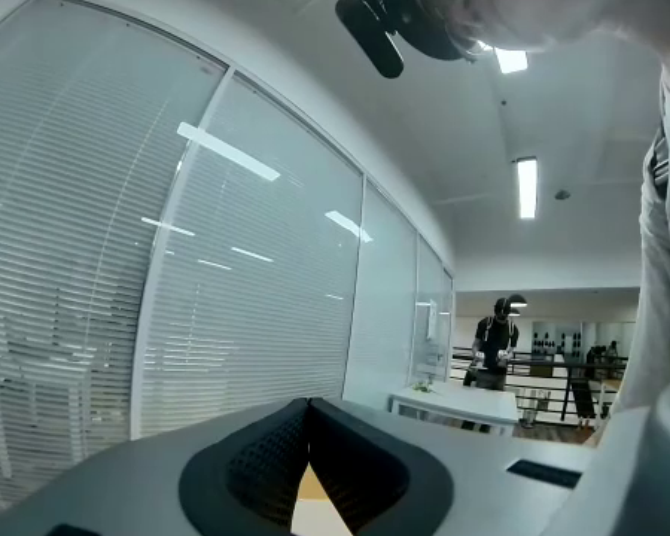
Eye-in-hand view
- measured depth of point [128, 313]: 0.542 m
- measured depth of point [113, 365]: 0.470 m
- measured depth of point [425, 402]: 1.661 m
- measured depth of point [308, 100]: 1.336 m
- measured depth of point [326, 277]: 1.306 m
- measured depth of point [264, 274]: 0.987 m
